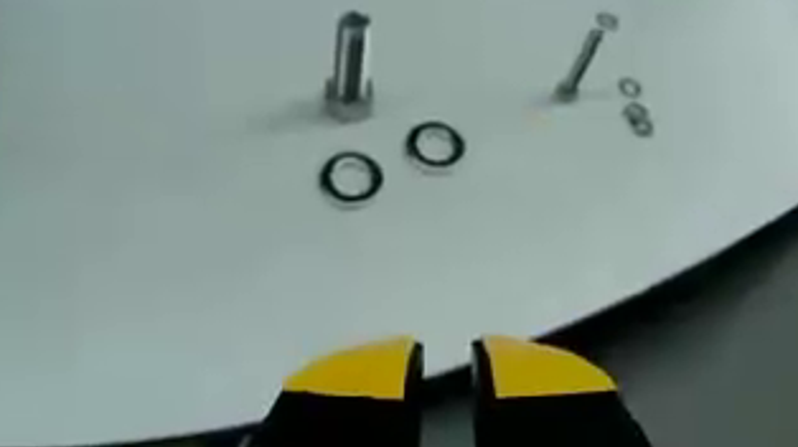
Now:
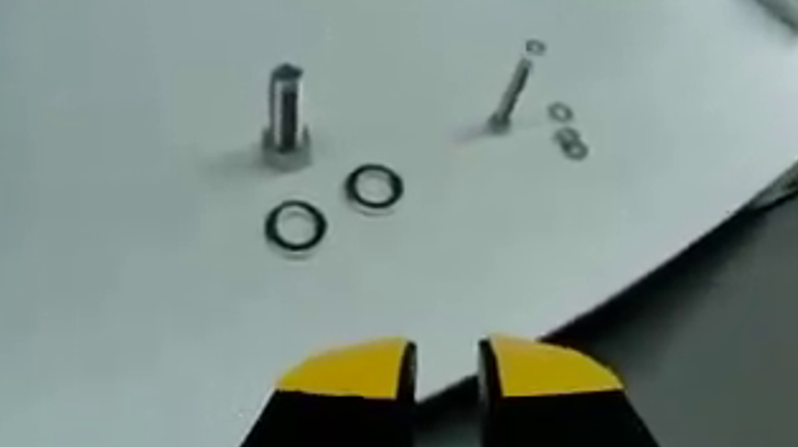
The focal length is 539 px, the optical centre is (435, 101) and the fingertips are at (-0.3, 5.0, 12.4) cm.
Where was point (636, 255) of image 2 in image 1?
[695, 239]
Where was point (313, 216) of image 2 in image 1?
[370, 169]
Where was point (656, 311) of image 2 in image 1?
[715, 297]
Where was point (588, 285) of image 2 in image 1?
[641, 268]
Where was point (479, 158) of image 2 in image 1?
[544, 125]
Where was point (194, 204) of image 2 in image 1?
[247, 152]
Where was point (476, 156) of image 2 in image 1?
[542, 123]
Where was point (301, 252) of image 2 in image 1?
[354, 204]
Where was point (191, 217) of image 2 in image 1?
[243, 165]
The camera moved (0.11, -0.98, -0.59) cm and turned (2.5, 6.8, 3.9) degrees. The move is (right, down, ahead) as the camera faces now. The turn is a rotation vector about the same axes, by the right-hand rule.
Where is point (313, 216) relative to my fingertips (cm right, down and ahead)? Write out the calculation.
Same point in image 1: (370, 169)
Lens distortion: too large to triangulate
Depth ≈ 30.4 cm
Right of the camera ≈ -7.1 cm
Down from the camera ≈ 6.7 cm
From the fingertips = (right, down, depth) - fingertips = (-7.1, 6.7, 30.4) - (-0.3, 5.0, 12.4) = (-6.8, 1.7, 18.0) cm
Between the fingers? no
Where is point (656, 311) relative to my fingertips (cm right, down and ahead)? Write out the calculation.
Same point in image 1: (715, 297)
Lens distortion: too large to triangulate
Depth ≈ 30.8 cm
Right of the camera ≈ 14.3 cm
Down from the camera ≈ 13.5 cm
From the fingertips = (right, down, depth) - fingertips = (14.3, 13.5, 30.8) - (-0.3, 5.0, 12.4) = (14.6, 8.5, 18.4) cm
Between the fingers? no
